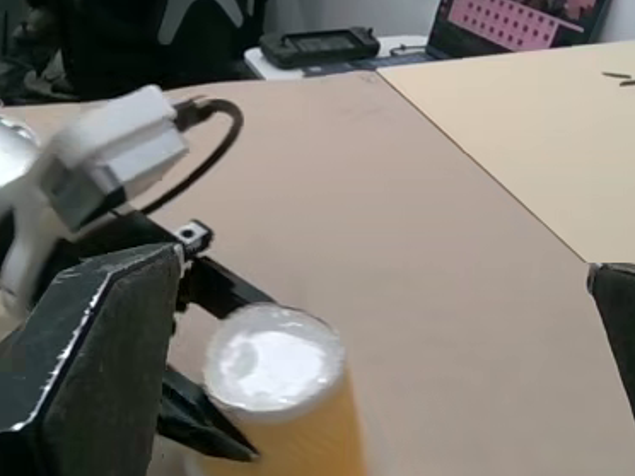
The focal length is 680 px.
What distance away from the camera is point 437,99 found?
657 mm

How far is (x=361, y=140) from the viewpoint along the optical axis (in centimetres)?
58.1

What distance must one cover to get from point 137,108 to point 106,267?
0.157m

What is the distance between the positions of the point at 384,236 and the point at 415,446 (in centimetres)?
17.5

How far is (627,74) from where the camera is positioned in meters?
0.728

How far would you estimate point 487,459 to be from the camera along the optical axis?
313 mm

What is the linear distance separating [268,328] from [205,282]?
0.067 meters

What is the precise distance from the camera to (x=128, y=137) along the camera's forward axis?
0.223 m

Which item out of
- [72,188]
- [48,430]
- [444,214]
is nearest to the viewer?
[48,430]

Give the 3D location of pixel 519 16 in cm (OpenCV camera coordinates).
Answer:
(30.3, -33.2, 99.4)

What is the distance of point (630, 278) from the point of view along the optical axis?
0.090m

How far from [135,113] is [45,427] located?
18.2 centimetres

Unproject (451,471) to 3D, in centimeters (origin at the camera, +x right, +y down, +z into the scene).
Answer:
(6.2, 10.7, 30.8)

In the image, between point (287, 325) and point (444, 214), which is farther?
point (444, 214)

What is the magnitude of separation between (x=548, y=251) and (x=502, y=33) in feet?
2.172

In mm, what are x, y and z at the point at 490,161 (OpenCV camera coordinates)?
(145, -64, 558)

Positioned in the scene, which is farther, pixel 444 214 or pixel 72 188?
pixel 444 214

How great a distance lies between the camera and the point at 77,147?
8.55 inches

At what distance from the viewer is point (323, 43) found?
1.124 m

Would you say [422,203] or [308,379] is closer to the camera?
[308,379]

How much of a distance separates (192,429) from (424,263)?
23.1 cm

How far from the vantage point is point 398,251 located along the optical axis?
0.451 metres

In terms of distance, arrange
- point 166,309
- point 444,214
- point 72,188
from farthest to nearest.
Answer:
1. point 444,214
2. point 72,188
3. point 166,309
